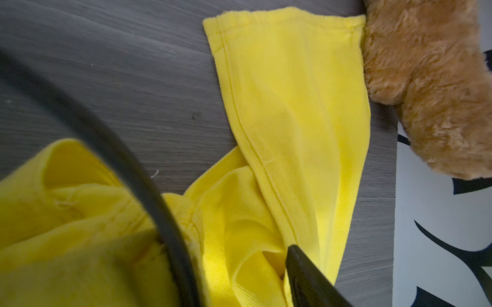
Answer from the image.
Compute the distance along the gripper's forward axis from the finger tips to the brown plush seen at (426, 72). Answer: ~12.7 centimeters
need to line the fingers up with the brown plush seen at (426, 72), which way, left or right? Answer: right
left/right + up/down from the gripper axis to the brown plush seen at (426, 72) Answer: right 18.7 centimeters, up 8.0 centimeters
